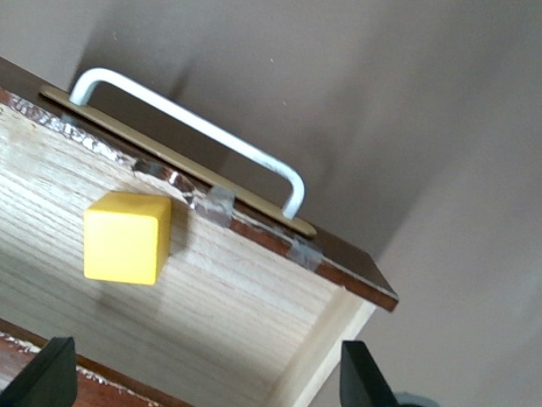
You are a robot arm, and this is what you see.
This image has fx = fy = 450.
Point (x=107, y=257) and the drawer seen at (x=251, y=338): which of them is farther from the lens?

The drawer seen at (x=251, y=338).

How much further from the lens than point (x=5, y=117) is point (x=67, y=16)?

3.7 in.

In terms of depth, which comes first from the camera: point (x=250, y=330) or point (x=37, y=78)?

Point (x=37, y=78).

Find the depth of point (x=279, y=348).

14.8 in.

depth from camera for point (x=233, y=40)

16.5 in.

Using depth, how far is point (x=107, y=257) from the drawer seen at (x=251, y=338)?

5.6 in.

